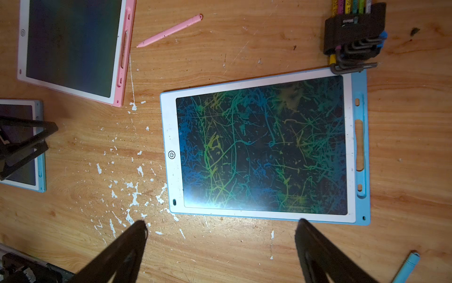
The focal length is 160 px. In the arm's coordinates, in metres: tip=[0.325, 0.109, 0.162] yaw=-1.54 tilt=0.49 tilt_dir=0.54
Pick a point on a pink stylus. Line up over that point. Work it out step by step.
Pink stylus: at (196, 19)
Spot straight below the gripper: (247, 172)
Error right in the image ≈ -0.077 m
Error up in the image ≈ 0.213 m
Image right, in the arm's axes = (cos(yaw), sin(yaw)) = (cos(-1.54), sin(-1.54)) = (0.031, -1.000)
Image up, in the arm's axes = (-sin(yaw), cos(yaw)) = (1.000, 0.031)
Move = error right × image right + error up × image up = -0.077 × (0.031, -1.000) + 0.213 × (1.000, 0.031) = (0.211, 0.084) m
Target = tip + move = (0.325, 0.109) + (0.211, 0.084) = (0.536, 0.193) m
Length of the move = √(0.211² + 0.084²) = 0.227 m
Already lined up (within 0.02 m)? 0.227 ≥ 0.02, so no
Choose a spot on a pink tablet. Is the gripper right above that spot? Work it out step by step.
Pink tablet: at (76, 35)
Spot straight below the gripper: (247, 172)
Error right in the image ≈ -0.330 m
Error up in the image ≈ 0.226 m
Image right, in the arm's axes = (cos(yaw), sin(yaw)) = (cos(-1.54), sin(-1.54)) = (0.031, -1.000)
Image up, in the arm's axes = (-sin(yaw), cos(yaw)) = (1.000, 0.031)
Move = error right × image right + error up × image up = -0.330 × (0.031, -1.000) + 0.226 × (1.000, 0.031) = (0.216, 0.337) m
Target = tip + move = (0.325, 0.109) + (0.216, 0.337) = (0.541, 0.446) m
Length of the move = √(0.216² + 0.337²) = 0.400 m
Lined up (within 0.02 m)? 0.400 ≥ 0.02, so no
